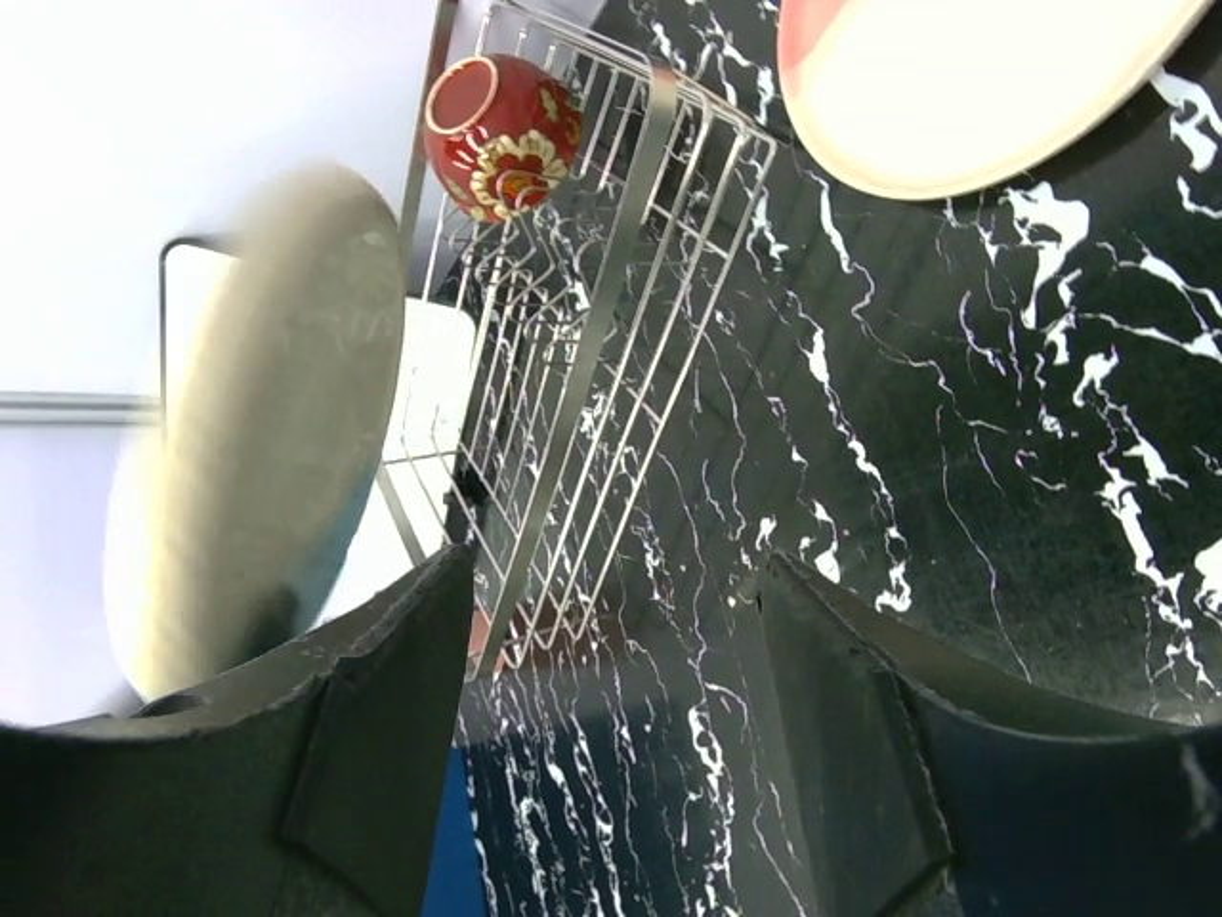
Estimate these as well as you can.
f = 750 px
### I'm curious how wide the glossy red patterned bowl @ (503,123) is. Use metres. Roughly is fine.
0.11

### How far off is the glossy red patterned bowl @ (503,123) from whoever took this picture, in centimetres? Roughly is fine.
49

